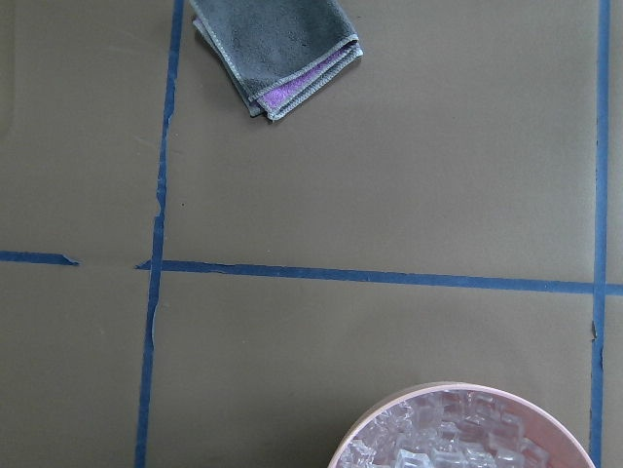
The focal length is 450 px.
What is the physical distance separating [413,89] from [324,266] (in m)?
0.18

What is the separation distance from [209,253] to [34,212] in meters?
0.17

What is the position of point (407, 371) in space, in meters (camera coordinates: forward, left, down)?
(0.403, -0.085, 0.125)

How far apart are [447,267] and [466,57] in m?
0.20

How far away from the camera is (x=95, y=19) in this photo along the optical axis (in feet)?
1.44

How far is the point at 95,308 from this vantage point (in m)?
0.42

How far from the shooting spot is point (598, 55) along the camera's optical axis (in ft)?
1.35

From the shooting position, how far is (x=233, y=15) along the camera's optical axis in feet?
1.37

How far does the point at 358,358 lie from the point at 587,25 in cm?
37.2

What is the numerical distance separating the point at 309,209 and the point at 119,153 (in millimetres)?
189

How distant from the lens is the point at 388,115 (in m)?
0.42

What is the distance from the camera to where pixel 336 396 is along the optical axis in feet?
1.33

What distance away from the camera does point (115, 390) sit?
16.30 inches

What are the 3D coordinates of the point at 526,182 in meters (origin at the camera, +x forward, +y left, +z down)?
(0.409, -0.194, -0.045)

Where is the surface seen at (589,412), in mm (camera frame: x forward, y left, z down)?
(394, -243, 158)

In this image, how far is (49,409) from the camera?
1.364 feet

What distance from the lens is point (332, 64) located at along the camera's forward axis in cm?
41.2

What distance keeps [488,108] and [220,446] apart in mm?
393
